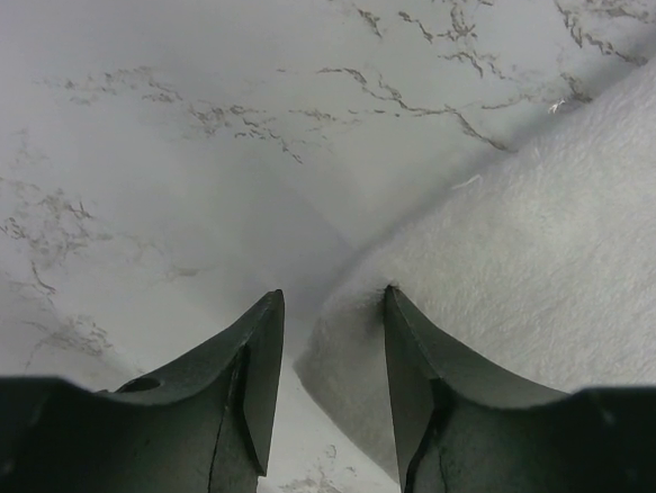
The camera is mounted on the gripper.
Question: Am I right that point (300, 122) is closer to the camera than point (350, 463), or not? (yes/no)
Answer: yes

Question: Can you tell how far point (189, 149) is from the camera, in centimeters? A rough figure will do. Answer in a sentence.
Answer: The estimated depth of point (189, 149) from the camera is 15 cm.

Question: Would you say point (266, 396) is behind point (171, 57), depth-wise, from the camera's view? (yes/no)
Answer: no

